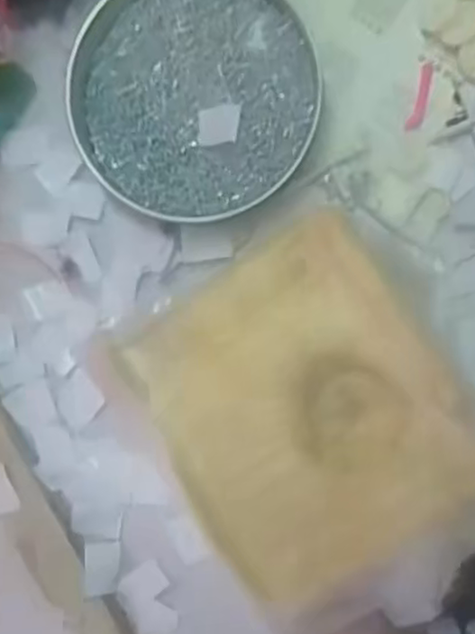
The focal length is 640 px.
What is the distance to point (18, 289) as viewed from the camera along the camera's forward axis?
0.397 metres

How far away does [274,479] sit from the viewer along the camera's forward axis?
340mm

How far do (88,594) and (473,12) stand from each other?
1.274 feet

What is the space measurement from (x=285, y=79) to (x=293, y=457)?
7.99 inches

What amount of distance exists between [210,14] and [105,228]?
12.9 centimetres

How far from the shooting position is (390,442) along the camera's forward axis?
1.087 feet

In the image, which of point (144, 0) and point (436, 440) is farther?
point (144, 0)

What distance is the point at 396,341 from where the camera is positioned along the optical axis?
0.329 m

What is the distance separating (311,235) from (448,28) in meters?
0.137

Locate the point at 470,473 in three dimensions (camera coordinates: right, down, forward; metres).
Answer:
(0.123, 0.083, 0.318)

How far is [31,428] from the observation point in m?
0.389

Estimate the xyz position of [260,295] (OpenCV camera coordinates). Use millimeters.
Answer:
(13, -10, 349)

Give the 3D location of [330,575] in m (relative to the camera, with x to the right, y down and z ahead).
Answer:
(0.049, 0.139, 0.324)

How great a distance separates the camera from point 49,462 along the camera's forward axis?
384mm

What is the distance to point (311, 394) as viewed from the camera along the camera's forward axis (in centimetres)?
34.4

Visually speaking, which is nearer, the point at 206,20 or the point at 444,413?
the point at 444,413

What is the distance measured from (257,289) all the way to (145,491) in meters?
0.138

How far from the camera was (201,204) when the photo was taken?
1.251 ft

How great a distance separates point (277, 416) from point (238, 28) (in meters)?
0.210

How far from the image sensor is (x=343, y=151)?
0.373m
